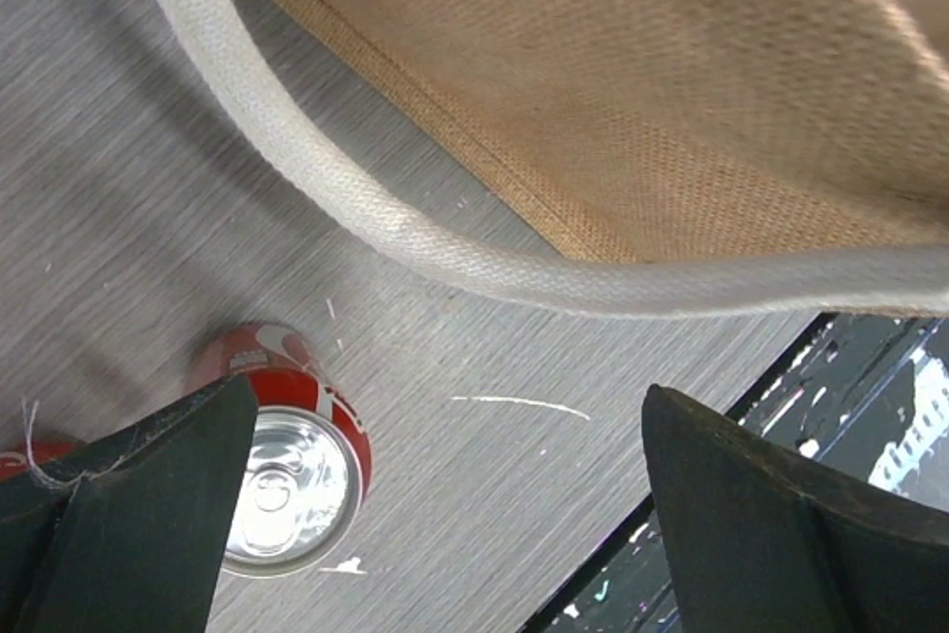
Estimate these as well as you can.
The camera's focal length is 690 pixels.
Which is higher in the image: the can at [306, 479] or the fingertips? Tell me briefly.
In the image, the fingertips appear higher than the can at [306, 479].
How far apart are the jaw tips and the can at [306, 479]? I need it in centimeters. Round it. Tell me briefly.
About 8 centimeters straight-line.
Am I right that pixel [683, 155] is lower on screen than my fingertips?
No.
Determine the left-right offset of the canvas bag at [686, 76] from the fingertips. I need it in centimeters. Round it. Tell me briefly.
Something like 4 centimeters to the right.
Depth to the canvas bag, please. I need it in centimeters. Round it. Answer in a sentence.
The canvas bag sits about 12 centimeters away.
